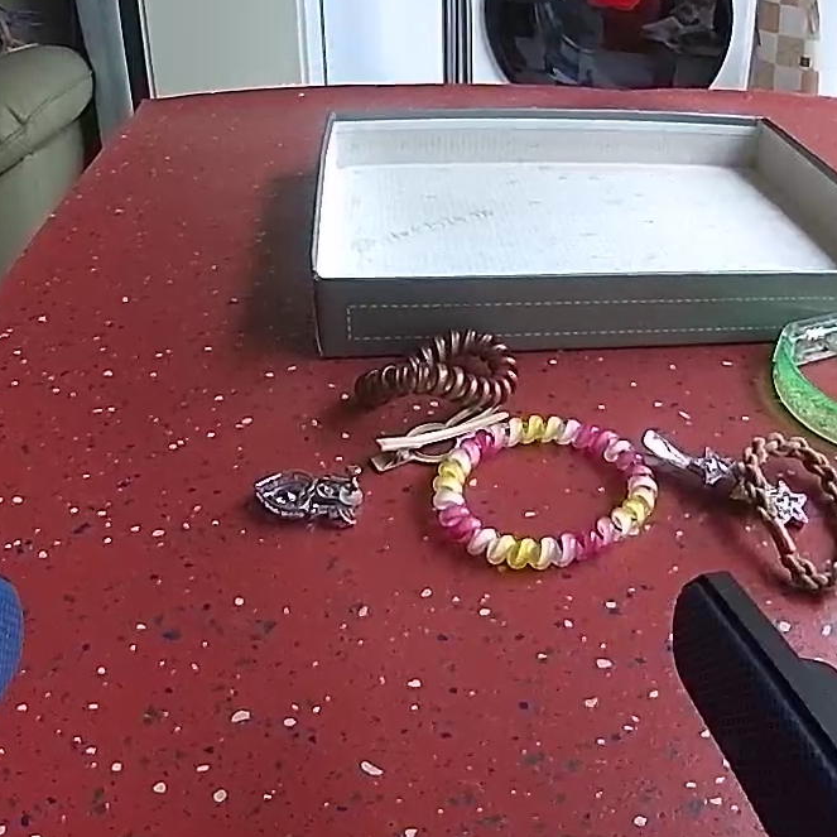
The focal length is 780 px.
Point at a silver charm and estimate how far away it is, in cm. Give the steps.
Position in the image: (309, 499)
Edges: (251, 501), (362, 497)
Apparent span = sqrt((362 - 251)**2 + (501 - 497)**2) = 111 px
Physical span ~ 3.5 cm
Distance from the camera = focal length * physical span / apparent span = 780 * 3.5 / 111 = 24.6 cm
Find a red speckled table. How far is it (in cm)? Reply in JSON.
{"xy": [208, 814], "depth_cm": 16.0}
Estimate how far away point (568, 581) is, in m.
0.21
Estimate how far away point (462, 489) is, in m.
0.24
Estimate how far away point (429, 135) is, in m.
0.47
